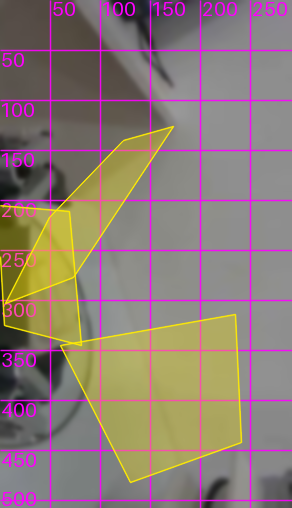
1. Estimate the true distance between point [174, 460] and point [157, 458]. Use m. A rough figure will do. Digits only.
0.06
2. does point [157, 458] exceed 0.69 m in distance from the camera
No.
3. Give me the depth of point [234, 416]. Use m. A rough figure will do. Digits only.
0.59
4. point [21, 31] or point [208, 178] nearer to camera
point [208, 178]
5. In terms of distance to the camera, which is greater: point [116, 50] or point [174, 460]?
point [174, 460]
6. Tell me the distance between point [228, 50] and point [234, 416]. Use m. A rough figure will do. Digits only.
0.64
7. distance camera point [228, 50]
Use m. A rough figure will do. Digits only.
0.64
